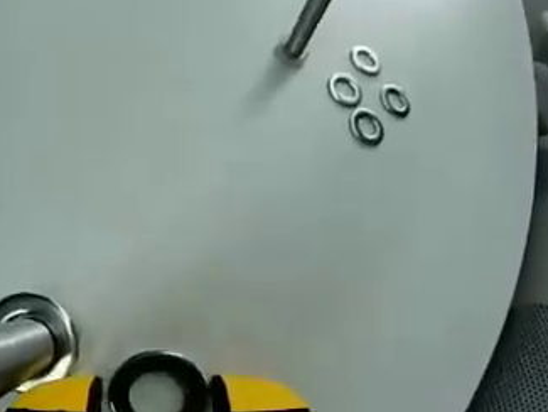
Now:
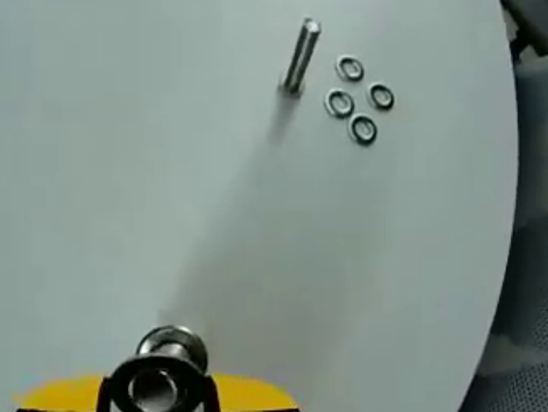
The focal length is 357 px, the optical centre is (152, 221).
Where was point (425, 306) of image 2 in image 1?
[399, 362]
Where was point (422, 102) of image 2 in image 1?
[438, 120]
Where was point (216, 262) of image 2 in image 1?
[141, 228]
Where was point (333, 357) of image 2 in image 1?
hidden
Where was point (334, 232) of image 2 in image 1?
[308, 234]
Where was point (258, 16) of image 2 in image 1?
out of view
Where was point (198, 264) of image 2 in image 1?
[116, 223]
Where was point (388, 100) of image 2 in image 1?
[403, 107]
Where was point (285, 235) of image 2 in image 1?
[243, 219]
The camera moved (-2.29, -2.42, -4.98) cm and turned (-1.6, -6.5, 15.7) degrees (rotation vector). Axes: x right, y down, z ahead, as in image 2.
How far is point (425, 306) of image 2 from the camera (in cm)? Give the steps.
Same point in image 1: (399, 362)
Lens distortion: too large to triangulate
Depth ≈ 16.3 cm
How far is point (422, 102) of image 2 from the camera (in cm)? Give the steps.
Same point in image 1: (438, 120)
Lens distortion: too large to triangulate
Depth ≈ 17.9 cm
